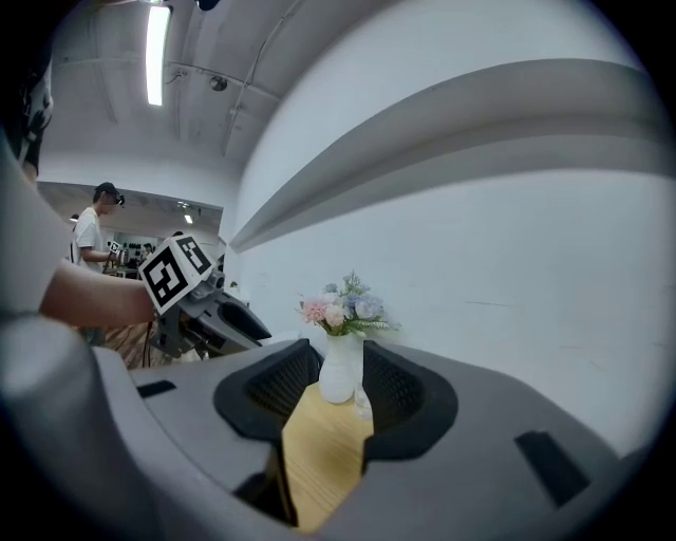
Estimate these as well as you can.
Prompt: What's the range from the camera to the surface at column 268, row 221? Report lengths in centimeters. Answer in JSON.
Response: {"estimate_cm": 119.9}

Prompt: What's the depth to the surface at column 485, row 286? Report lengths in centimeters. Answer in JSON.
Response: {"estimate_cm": 26.0}

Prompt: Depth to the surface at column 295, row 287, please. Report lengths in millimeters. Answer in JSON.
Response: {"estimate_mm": 814}

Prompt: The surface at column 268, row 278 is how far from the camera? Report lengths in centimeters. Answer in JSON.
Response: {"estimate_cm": 112.9}

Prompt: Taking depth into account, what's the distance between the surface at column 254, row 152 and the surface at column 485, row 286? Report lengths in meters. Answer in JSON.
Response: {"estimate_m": 2.689}

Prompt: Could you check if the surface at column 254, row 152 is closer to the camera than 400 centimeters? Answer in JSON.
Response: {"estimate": true}

